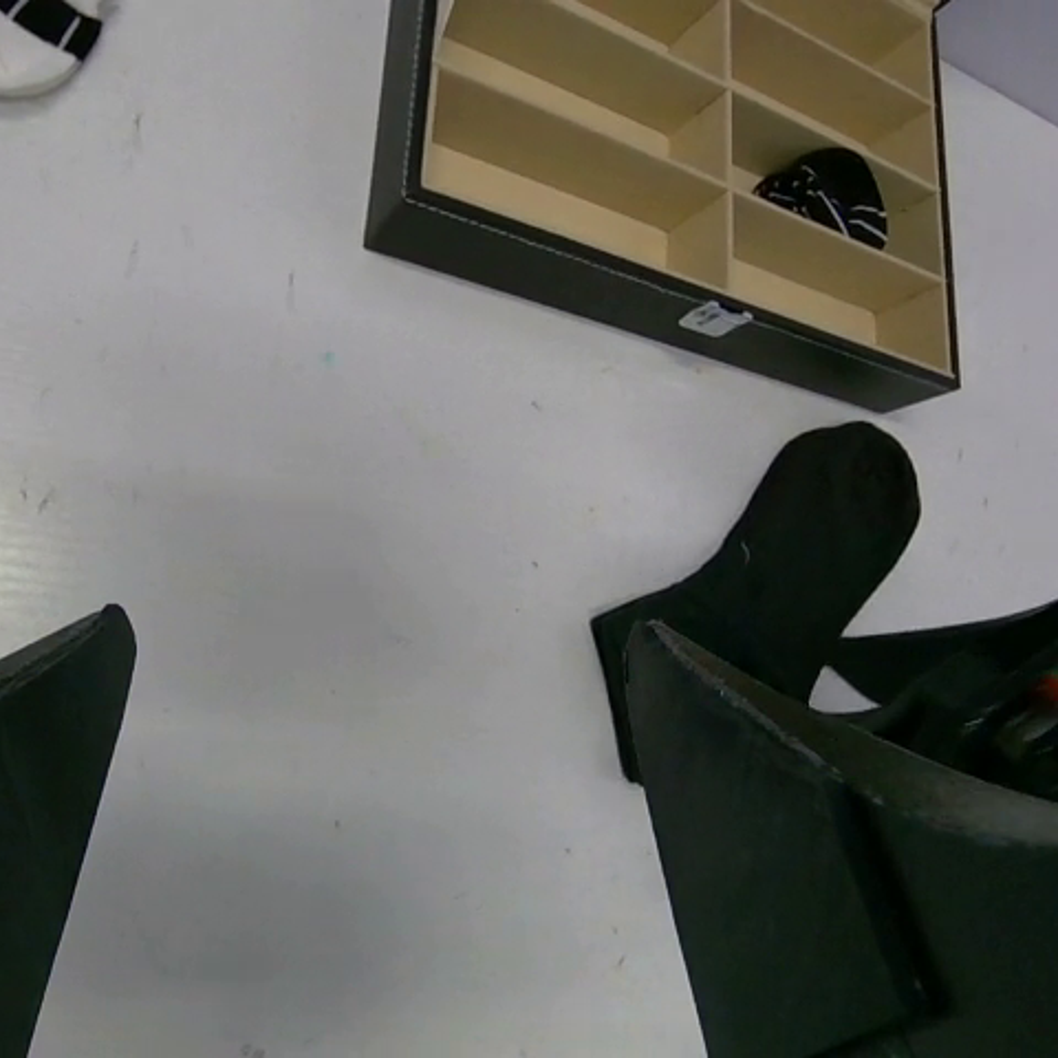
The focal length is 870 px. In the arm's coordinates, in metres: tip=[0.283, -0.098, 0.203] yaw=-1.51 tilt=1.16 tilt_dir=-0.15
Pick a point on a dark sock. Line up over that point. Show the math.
Dark sock: at (827, 523)
Spot straight below the gripper: (167, 686)
Gap right in the image ≈ 0.343 m
Gap up in the image ≈ 0.100 m
Image right, in the arm's axes = (cos(yaw), sin(yaw)) = (cos(-1.51), sin(-1.51)) = (0.061, -0.998)
Image up, in the arm's axes = (-sin(yaw), cos(yaw)) = (0.998, 0.061)
Move = gap right · image right + gap up · image up = 0.343 · (0.061, -0.998) + 0.100 · (0.998, 0.061) = (0.121, -0.336) m
New position = tip + move = (0.283, -0.098) + (0.121, -0.336) = (0.404, -0.434) m
Length of the move = √(0.121² + (-0.336)²) = 0.357 m
Lined up before the move (within 0.02 m)? 0.357 ≥ 0.02, so no
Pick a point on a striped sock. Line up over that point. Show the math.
Striped sock: at (5, 45)
Spot straight below the gripper: (167, 686)
Gap right in the image ≈ -0.083 m
Gap up in the image ≈ 0.232 m
Image right, in the arm's axes = (cos(yaw), sin(yaw)) = (cos(-1.51), sin(-1.51)) = (0.061, -0.998)
Image up, in the arm's axes = (-sin(yaw), cos(yaw)) = (0.998, 0.061)
Move = gap right · image right + gap up · image up = -0.083 · (0.061, -0.998) + 0.232 · (0.998, 0.061) = (0.226, 0.097) m
New position = tip + move = (0.283, -0.098) + (0.226, 0.097) = (0.509, -0.001) m
Length of the move = √(0.226² + 0.097²) = 0.246 m
Lined up before the move (within 0.02 m)? 0.246 ≥ 0.02, so no
